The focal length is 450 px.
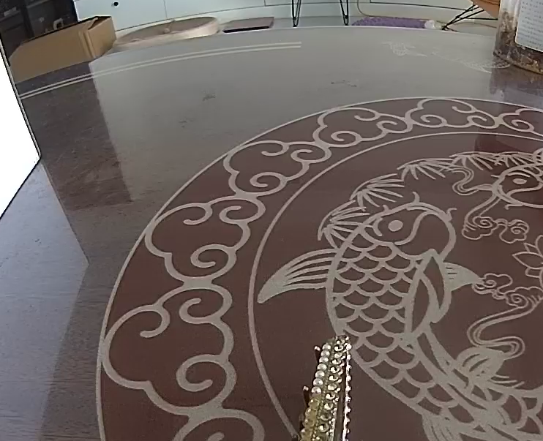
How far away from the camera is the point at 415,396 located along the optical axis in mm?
118

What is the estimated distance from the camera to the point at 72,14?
267.3cm

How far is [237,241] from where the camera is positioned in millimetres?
180

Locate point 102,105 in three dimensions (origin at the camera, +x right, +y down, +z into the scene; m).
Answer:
(-0.133, -0.097, 0.334)

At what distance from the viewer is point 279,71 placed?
333 millimetres

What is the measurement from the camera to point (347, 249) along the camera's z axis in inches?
6.68

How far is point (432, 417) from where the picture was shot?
112 millimetres

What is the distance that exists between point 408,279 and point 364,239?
26 millimetres

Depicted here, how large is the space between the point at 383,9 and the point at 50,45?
77.27 inches

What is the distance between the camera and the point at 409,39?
38.9 centimetres

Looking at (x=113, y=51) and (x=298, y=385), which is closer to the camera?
(x=298, y=385)

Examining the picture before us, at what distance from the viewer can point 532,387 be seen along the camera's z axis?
0.372 feet

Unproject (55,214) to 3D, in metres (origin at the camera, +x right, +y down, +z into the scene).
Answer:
(-0.114, -0.009, 0.221)

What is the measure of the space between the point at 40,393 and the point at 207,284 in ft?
0.240

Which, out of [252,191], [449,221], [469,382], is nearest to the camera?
[469,382]

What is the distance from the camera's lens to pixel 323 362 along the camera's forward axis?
109mm

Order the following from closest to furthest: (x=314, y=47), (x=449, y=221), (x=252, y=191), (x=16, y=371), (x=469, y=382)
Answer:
(x=469, y=382), (x=16, y=371), (x=449, y=221), (x=252, y=191), (x=314, y=47)

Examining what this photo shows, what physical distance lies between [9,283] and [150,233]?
0.073 metres

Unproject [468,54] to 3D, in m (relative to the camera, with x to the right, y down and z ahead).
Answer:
(0.164, -0.158, 0.356)

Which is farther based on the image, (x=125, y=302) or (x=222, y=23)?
(x=222, y=23)

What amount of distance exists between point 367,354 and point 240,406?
0.138 feet

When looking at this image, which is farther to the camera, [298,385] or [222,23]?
[222,23]

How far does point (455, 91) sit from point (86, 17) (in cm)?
305.5
